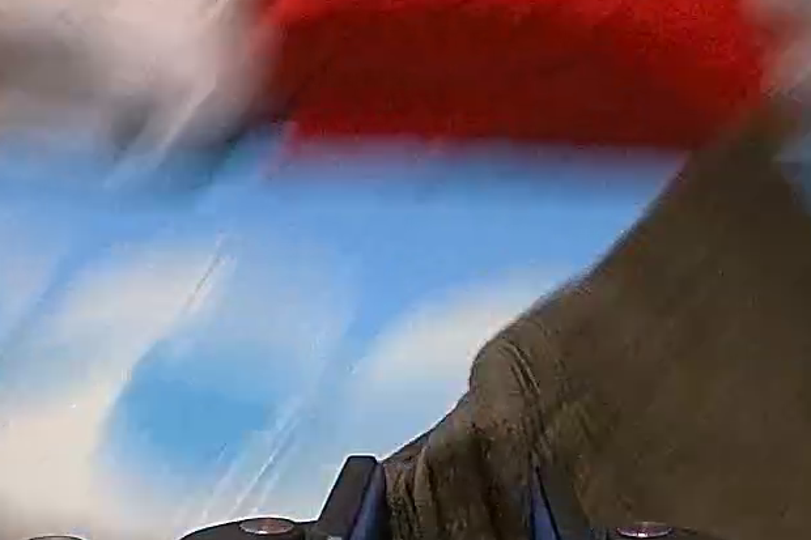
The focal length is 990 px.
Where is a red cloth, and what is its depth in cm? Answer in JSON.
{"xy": [518, 29], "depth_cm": 96.7}
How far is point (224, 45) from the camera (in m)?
1.126
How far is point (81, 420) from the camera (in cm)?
64.1
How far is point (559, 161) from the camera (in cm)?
104.6
